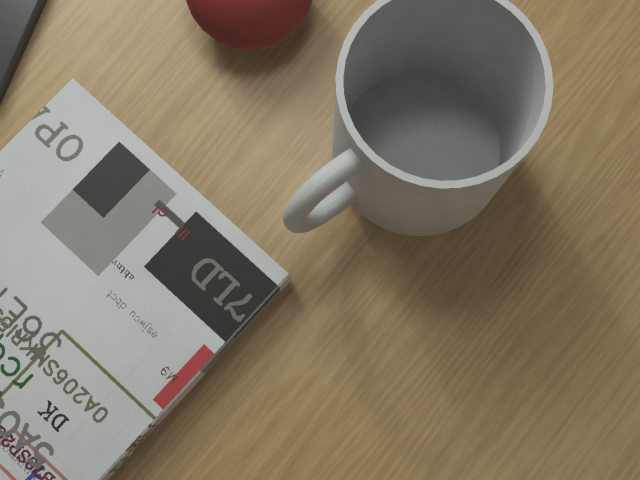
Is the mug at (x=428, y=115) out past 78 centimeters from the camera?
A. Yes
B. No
B

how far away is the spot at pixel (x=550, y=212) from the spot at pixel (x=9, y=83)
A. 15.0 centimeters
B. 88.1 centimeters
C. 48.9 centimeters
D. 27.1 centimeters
D

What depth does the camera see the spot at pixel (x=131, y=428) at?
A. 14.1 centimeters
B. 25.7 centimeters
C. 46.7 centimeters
C

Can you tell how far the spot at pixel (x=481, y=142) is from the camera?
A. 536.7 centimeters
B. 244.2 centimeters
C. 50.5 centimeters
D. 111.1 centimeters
C

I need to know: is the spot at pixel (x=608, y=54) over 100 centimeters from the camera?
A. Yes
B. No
B

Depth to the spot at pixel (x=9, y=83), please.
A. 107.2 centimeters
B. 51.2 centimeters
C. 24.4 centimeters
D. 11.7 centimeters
B

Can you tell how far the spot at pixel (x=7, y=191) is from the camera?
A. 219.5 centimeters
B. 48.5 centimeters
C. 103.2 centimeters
B

